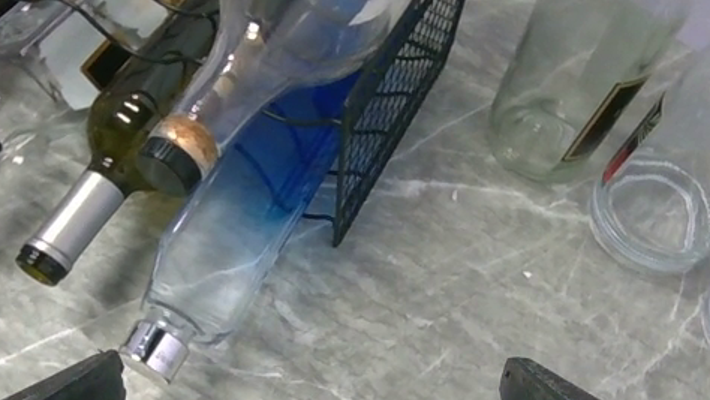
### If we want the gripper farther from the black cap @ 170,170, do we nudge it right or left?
right

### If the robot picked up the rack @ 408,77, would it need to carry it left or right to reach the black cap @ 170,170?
left

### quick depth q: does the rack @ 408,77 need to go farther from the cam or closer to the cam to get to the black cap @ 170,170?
closer

